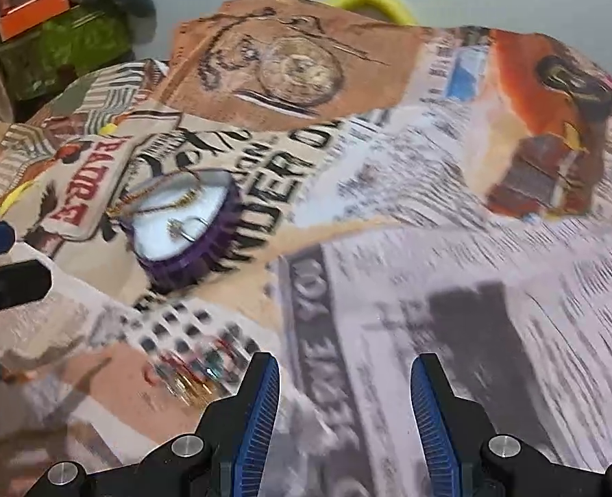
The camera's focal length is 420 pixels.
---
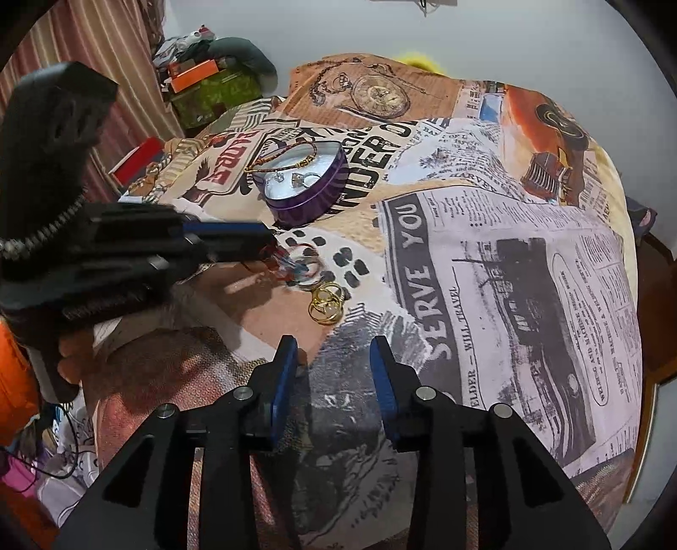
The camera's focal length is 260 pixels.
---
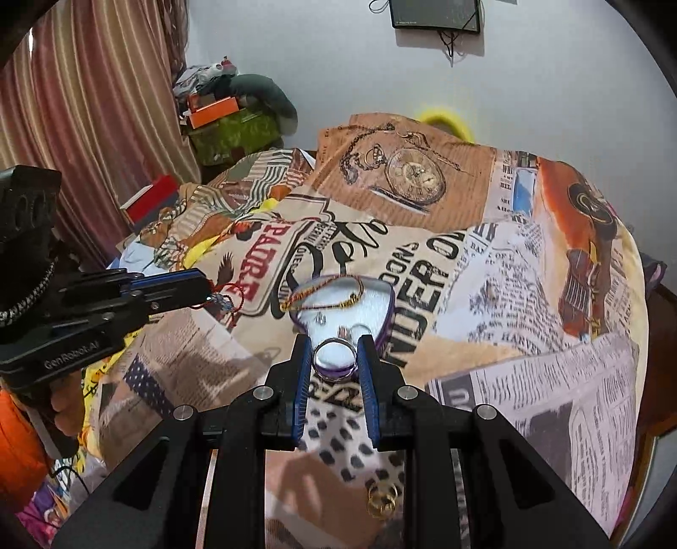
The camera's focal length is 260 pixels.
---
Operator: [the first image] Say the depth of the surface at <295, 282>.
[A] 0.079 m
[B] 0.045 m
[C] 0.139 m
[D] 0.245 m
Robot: D
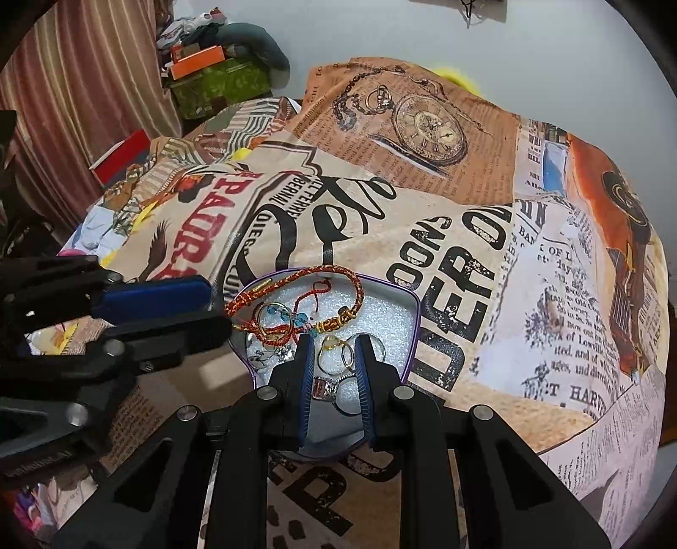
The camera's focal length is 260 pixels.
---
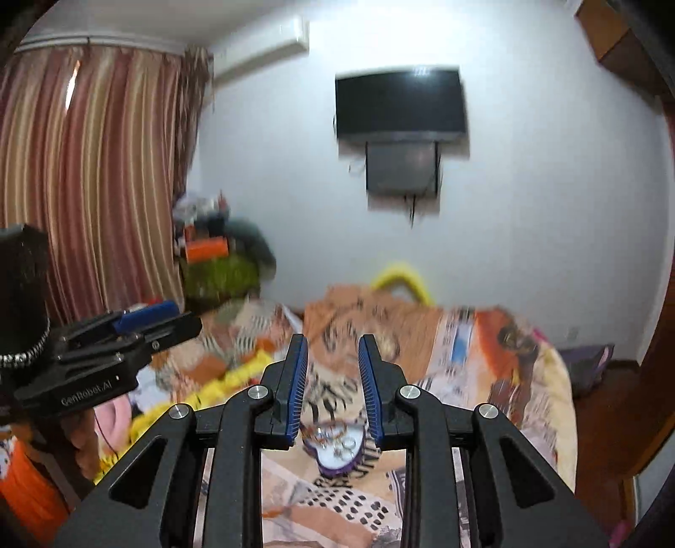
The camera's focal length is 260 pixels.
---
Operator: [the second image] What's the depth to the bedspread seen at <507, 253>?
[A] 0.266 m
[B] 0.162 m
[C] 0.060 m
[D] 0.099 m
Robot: B
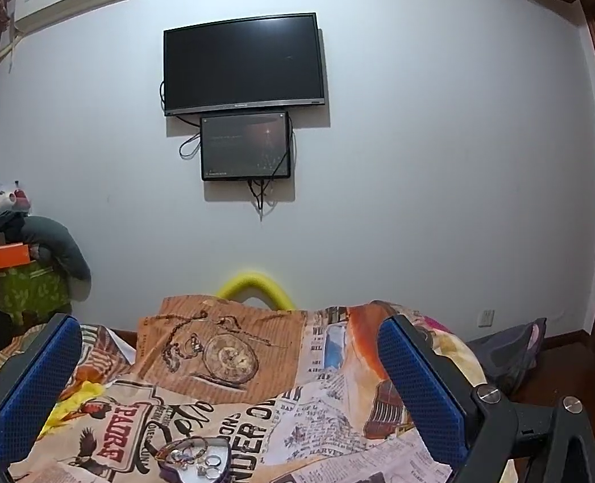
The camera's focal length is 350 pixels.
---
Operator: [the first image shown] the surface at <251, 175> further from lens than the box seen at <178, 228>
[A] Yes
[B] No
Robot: A
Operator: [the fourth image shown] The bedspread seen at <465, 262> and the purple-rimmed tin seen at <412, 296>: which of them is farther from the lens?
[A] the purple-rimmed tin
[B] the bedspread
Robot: B
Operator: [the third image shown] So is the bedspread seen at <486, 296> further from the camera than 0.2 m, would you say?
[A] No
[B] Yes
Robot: B
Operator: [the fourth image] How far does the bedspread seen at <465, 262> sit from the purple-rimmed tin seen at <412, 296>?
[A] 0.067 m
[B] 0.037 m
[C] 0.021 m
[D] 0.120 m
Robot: A
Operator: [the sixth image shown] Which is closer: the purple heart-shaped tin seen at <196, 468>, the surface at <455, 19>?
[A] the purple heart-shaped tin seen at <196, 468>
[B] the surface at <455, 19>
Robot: A
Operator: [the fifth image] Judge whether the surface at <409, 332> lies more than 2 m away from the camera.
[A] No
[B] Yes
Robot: A
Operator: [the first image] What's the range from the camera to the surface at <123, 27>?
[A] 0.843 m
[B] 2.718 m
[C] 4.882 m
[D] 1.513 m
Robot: D
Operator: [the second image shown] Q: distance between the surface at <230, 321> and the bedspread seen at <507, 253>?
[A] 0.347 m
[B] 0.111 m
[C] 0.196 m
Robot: C
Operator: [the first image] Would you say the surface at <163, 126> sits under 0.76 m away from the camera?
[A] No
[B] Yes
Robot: B
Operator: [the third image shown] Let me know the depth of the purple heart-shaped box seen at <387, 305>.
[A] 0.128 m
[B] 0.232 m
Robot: B
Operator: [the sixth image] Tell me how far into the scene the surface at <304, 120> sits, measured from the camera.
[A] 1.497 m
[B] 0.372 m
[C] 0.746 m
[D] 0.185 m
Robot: A
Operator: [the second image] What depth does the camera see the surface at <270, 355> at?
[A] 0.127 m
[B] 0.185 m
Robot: A
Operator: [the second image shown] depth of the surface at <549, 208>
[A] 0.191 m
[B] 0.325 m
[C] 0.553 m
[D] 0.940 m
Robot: A
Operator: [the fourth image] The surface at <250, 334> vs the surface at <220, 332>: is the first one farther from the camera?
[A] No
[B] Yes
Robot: B
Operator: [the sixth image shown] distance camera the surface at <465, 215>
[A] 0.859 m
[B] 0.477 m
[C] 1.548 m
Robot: C
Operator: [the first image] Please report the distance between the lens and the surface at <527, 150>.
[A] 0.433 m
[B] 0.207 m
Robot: A
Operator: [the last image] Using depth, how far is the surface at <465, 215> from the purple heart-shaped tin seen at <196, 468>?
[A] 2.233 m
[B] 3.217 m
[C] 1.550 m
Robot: C
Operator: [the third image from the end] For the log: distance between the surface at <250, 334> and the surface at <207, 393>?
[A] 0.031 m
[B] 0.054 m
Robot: B
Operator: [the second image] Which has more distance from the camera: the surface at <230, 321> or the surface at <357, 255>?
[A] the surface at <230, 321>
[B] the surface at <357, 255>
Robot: B
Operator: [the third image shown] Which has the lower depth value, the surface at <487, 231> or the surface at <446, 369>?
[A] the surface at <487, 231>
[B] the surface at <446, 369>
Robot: B
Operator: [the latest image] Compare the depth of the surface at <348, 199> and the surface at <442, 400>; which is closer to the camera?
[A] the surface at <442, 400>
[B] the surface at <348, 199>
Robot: A
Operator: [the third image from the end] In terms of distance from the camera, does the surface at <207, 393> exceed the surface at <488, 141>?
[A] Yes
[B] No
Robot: B
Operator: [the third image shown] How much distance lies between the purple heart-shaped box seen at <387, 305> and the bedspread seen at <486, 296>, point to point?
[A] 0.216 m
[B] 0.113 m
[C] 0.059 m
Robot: B
